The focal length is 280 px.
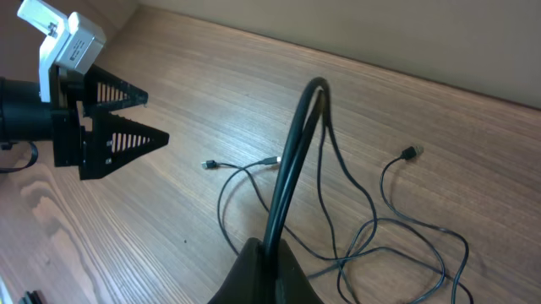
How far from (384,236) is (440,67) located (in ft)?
0.885

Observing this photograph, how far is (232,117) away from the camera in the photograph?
56.2 centimetres

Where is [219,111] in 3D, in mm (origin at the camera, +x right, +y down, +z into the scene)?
(-102, -84, 582)

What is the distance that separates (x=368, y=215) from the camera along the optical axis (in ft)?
1.322

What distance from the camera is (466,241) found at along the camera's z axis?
348 millimetres

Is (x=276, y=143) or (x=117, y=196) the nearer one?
(x=276, y=143)

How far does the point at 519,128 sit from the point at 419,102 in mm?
130

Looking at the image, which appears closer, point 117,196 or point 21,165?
point 117,196

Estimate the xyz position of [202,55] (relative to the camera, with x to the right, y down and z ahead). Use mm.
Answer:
(-160, -236, 669)

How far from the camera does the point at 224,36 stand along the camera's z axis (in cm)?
66.6

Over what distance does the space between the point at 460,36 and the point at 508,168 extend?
18.6cm

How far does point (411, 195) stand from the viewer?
1.285ft

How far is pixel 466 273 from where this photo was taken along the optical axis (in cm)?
33.8

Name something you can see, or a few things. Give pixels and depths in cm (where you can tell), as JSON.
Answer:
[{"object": "cables", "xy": [295, 144]}, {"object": "table", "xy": [169, 51], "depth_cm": 72.4}]

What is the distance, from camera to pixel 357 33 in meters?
0.455

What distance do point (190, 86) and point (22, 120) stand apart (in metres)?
0.428

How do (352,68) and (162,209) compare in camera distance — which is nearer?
(352,68)

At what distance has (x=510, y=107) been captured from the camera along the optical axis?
0.387 metres
